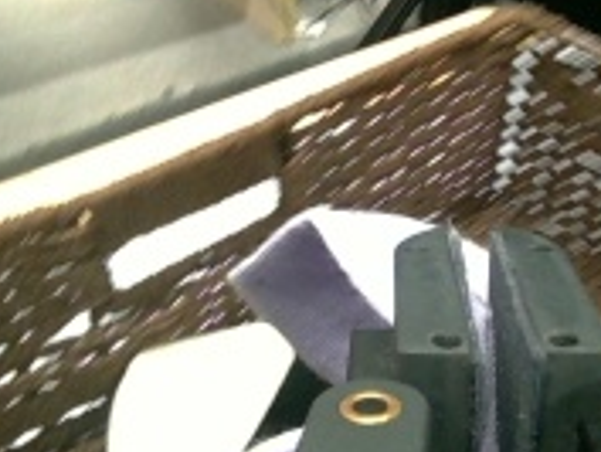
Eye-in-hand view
the point at (174, 198) range from camera	11.4 inches
which nearer the lavender cloth at (185, 419) or the point at (225, 69)	The lavender cloth at (185, 419)
foreground pick, the point at (490, 56) vs the point at (198, 103)	The point at (490, 56)
depth reading for the point at (181, 351)	12.6 inches
range to the point at (202, 69)	69.1 inches
the lavender cloth at (185, 419) to the point at (490, 56) straight line	8.8 inches
estimated depth of the point at (252, 59)	70.4 inches
